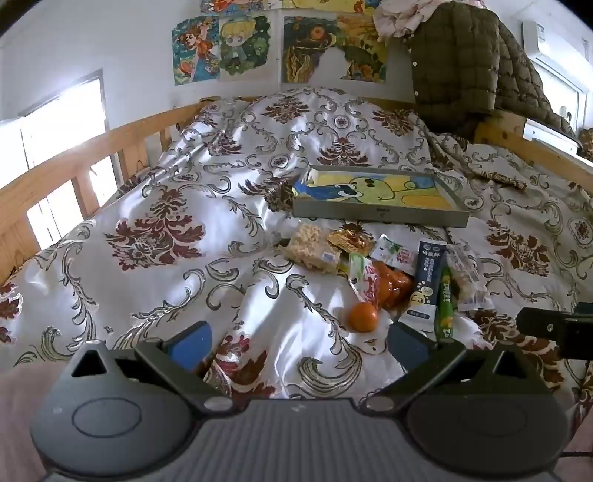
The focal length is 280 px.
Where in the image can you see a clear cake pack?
[469,278]

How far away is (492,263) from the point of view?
15.01 inches

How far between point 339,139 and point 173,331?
2.488 feet

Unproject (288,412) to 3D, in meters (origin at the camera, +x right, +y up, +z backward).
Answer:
(-0.003, -0.036, -0.057)

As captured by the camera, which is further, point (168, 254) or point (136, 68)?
point (136, 68)

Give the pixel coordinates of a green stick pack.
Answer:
[445,300]

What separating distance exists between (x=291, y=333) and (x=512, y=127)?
93.1 cm

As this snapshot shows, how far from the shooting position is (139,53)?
95.9 centimetres

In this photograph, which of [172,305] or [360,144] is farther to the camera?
[360,144]

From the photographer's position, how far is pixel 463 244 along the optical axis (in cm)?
42.2

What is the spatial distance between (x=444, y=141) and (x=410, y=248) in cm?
61.5

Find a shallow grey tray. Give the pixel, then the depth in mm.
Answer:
(378, 216), 487 mm

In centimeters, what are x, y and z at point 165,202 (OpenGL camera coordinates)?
(-22.2, 9.0, -40.9)

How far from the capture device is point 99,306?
0.841ft

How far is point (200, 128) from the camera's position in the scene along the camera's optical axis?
0.790m

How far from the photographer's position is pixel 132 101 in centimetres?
111.0

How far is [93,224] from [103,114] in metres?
1.362

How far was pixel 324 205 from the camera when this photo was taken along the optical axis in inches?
19.34

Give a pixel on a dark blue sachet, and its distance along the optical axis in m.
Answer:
(426, 282), 0.336 m

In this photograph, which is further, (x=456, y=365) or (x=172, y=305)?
(x=172, y=305)

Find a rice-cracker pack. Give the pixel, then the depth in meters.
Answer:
[313,247], 0.377 meters

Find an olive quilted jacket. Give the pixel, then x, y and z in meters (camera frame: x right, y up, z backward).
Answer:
(467, 59), at (0.604, 0.712, -0.657)

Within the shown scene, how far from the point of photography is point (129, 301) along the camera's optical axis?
10.65 inches
